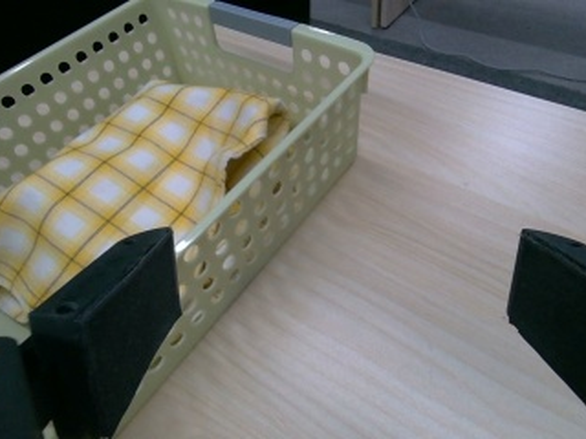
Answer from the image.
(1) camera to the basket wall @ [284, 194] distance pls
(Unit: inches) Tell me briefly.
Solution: Roughly 8.9 inches from the viewpoint.
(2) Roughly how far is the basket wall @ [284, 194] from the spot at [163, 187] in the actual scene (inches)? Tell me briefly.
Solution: It's about 3.3 inches.
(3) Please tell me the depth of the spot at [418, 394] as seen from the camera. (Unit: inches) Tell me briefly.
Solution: Close to 7.8 inches.
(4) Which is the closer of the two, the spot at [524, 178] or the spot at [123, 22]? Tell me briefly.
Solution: The spot at [524, 178] is closer to the camera.
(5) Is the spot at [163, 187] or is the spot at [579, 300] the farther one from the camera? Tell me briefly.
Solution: It's the spot at [163, 187].
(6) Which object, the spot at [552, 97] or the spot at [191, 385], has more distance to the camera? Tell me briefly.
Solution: The spot at [552, 97], by depth.
